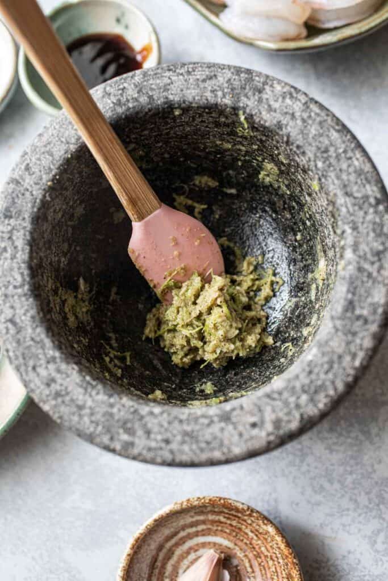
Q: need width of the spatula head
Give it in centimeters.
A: 4.3
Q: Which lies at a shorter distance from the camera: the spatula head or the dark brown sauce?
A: spatula head
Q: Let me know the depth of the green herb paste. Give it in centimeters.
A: 44.1
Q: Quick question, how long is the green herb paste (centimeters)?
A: 6.9
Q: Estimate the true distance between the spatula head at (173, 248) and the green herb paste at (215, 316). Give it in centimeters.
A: 3.9
